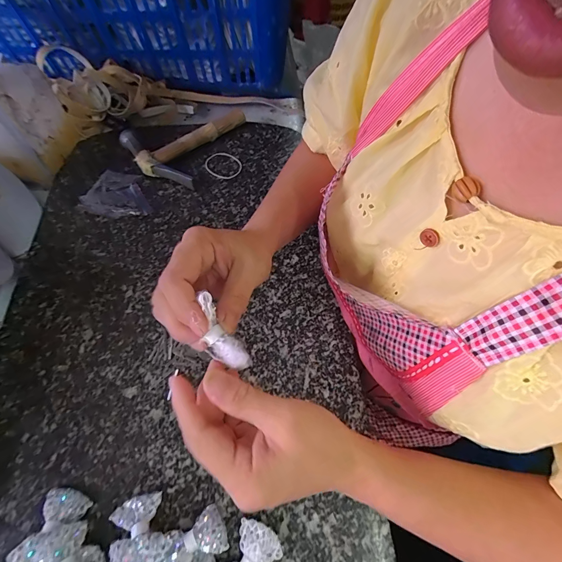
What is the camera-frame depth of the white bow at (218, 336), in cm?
19.0
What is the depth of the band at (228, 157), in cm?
46.1
